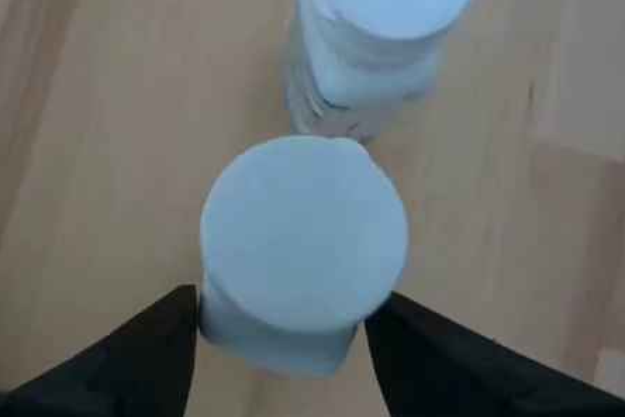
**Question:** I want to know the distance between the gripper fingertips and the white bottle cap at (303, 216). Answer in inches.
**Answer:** My estimate: 1.4in.

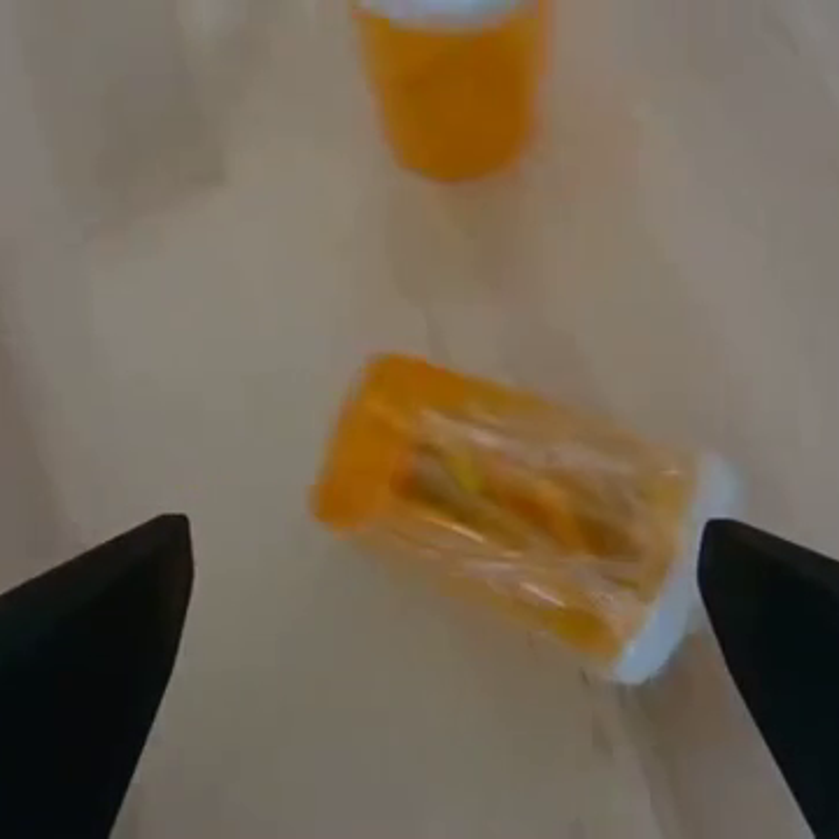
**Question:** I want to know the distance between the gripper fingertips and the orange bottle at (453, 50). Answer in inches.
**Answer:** My estimate: 3.4in.

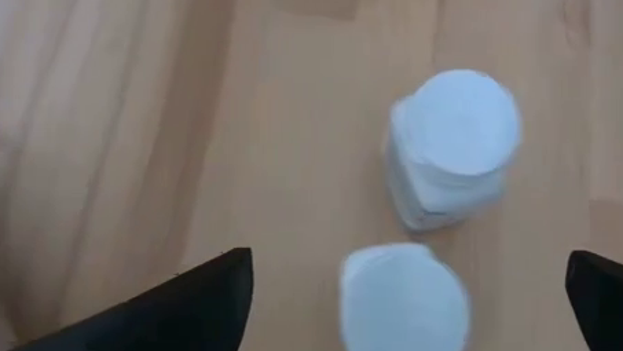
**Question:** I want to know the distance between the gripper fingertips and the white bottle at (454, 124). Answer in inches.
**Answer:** My estimate: 2.4in.

